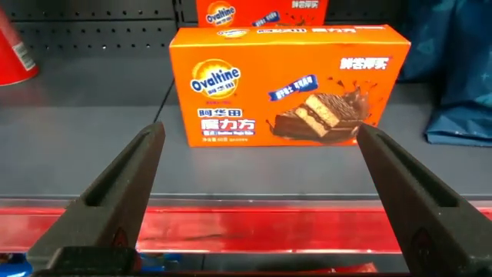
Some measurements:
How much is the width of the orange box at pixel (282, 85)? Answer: About 10.8 cm.
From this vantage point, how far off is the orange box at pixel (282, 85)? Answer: About 21.3 cm.
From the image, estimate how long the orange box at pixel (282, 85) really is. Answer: About 18.4 cm.
